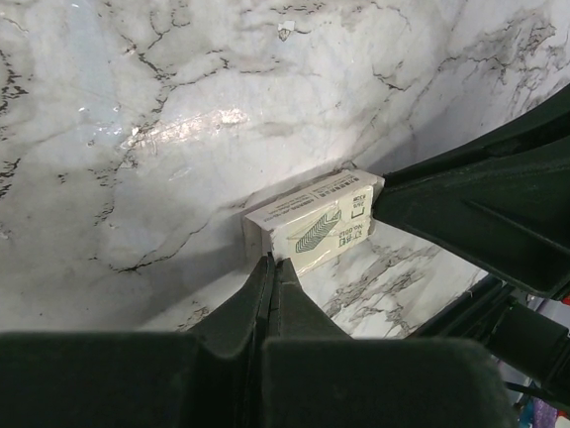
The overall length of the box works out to 6.3cm.
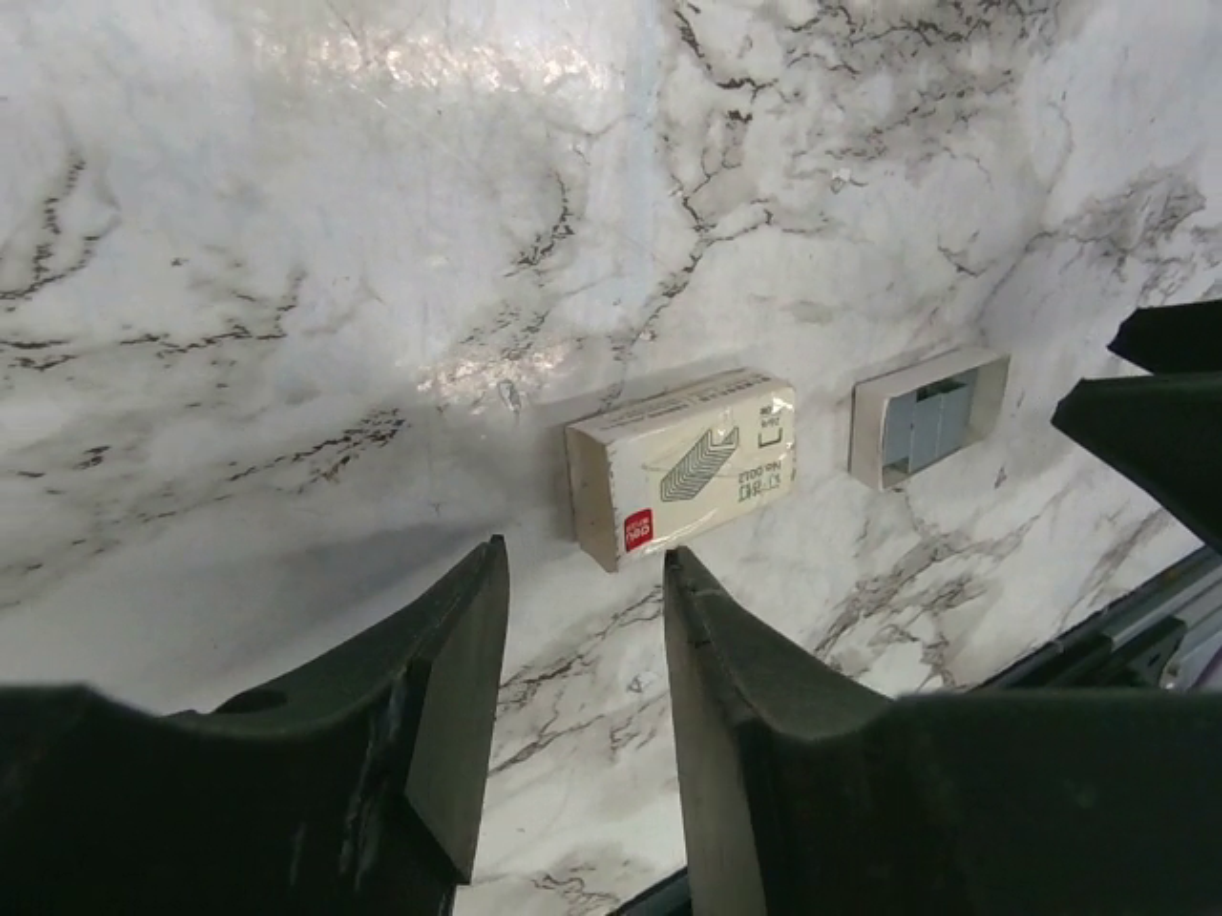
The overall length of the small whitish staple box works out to 5.6cm.
